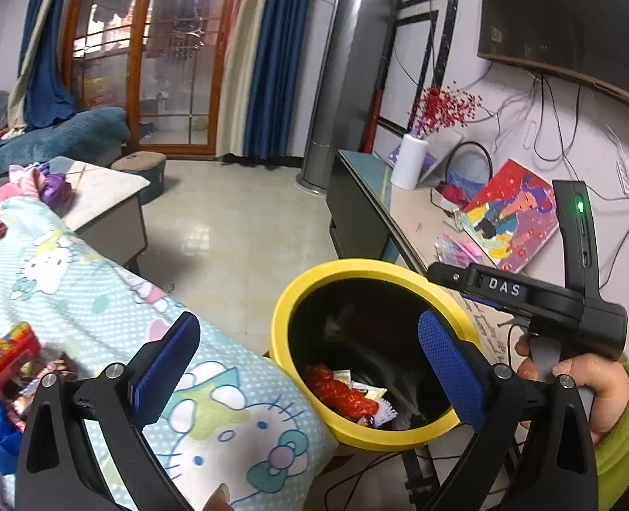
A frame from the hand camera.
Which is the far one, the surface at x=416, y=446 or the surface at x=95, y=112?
The surface at x=95, y=112

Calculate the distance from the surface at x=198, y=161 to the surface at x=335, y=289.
Approximately 1.97 m

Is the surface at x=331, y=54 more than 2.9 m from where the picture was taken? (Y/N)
N

